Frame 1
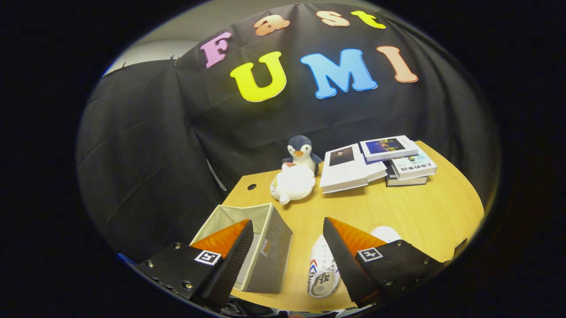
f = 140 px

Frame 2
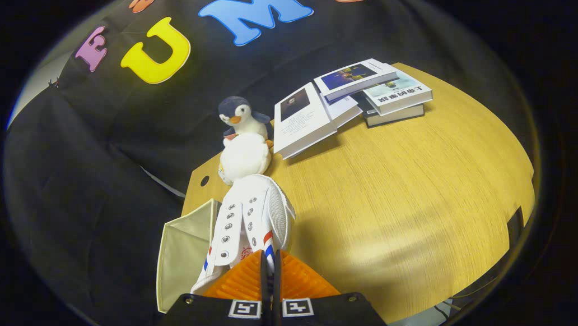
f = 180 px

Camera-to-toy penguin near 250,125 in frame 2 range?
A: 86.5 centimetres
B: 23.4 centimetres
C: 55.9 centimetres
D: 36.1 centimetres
C
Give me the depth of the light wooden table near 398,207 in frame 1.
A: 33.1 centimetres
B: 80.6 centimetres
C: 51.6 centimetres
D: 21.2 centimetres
A
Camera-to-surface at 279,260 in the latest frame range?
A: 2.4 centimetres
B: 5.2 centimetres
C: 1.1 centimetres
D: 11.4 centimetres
D
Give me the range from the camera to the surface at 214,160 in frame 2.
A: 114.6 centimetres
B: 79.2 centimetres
B
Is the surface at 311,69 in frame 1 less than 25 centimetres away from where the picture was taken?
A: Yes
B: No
B
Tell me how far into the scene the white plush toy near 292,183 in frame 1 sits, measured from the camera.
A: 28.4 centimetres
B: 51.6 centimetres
B
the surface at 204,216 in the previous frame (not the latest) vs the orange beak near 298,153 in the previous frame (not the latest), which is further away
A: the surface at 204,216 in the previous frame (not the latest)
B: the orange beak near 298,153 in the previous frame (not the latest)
A
